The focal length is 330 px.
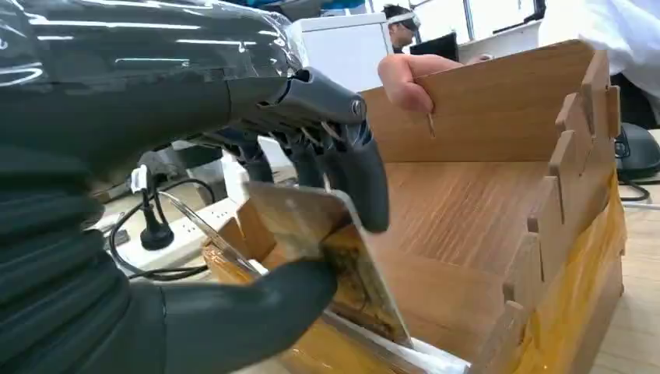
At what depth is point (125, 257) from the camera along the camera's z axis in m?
0.377

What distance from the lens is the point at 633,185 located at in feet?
0.889

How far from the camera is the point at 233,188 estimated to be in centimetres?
44.2
